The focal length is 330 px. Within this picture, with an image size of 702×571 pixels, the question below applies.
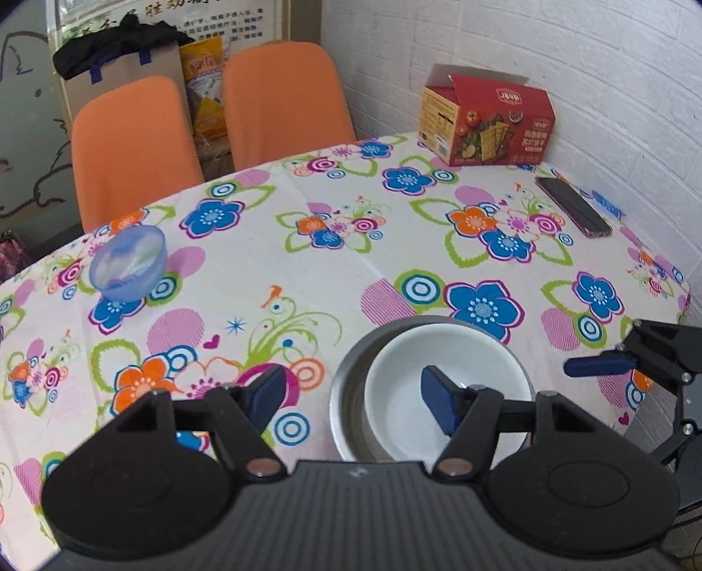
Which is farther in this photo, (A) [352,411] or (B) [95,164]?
(B) [95,164]

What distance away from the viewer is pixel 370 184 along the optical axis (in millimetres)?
447

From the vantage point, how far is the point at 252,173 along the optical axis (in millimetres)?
461

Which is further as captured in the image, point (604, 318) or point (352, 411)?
point (604, 318)

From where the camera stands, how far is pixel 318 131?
0.883 meters

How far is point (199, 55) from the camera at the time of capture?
830 mm

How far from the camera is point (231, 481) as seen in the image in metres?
0.055

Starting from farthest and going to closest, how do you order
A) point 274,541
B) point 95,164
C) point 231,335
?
point 95,164, point 231,335, point 274,541

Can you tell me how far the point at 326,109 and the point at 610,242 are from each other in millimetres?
825

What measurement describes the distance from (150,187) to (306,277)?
2.207 feet

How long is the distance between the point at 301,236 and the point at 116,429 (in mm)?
323

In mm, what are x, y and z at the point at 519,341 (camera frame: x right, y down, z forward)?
(151, 47, 286)

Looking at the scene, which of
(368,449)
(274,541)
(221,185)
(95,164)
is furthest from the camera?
(95,164)

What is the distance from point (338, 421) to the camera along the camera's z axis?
0.624ft

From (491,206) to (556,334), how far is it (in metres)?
0.216

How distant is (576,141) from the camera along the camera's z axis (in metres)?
0.474

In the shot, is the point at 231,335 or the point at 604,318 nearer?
the point at 231,335

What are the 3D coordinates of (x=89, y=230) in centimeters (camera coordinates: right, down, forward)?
(-73.4, -16.5, 63.6)

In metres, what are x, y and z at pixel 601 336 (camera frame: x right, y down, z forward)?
(0.265, 0.049, 0.290)

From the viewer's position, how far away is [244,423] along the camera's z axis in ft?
0.254

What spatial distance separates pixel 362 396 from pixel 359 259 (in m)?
0.175

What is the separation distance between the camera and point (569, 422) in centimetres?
7.4

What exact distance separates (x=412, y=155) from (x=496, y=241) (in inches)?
9.22
